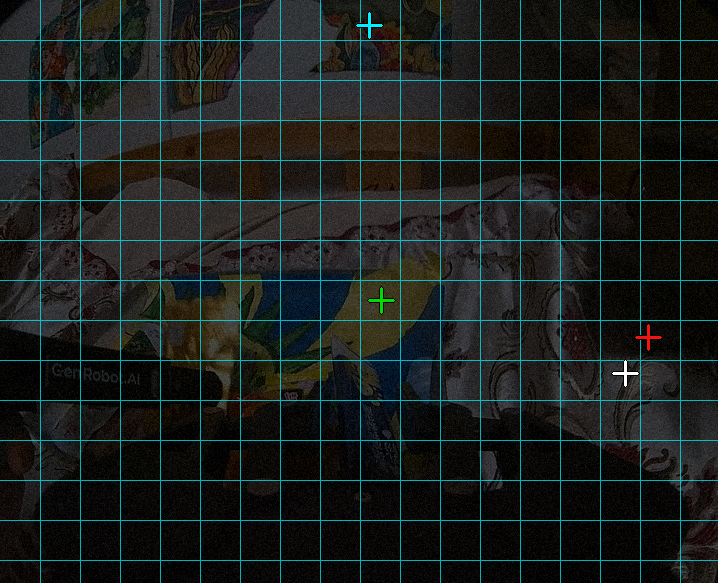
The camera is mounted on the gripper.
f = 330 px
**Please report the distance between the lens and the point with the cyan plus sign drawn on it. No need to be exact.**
Roughly 409 millimeters

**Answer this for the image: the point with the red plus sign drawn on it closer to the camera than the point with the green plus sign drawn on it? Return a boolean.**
True

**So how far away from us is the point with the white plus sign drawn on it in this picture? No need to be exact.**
Roughly 175 millimeters

